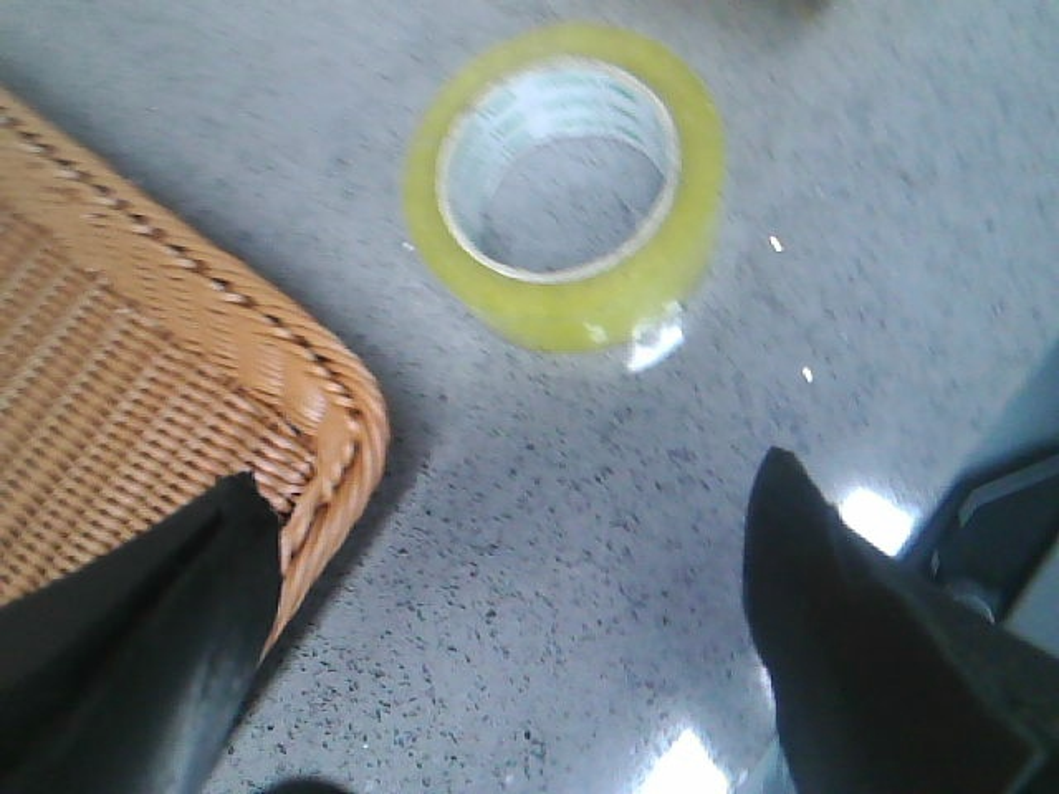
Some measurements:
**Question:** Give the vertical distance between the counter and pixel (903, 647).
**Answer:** 8.1 inches

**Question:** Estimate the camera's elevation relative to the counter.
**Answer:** 11.6 inches

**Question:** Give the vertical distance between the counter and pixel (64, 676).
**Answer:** 9.2 inches

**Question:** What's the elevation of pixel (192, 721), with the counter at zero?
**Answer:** 8.3 inches

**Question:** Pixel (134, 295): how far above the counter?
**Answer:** 0.9 inches

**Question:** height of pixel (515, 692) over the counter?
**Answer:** 0.0 inches

